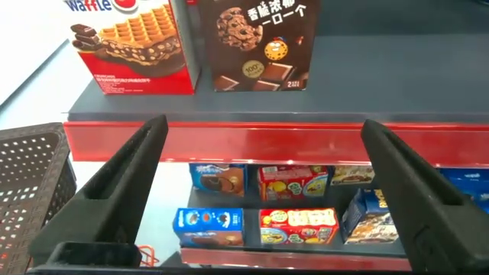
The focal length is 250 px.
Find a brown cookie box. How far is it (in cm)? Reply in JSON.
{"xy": [259, 46], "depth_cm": 19.6}
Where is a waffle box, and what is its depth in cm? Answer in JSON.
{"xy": [131, 46], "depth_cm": 19.1}
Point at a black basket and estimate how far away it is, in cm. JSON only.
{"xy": [31, 183], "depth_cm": 32.6}
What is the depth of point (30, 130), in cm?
29.1
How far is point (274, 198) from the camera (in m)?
0.541
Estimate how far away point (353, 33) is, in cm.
28.6
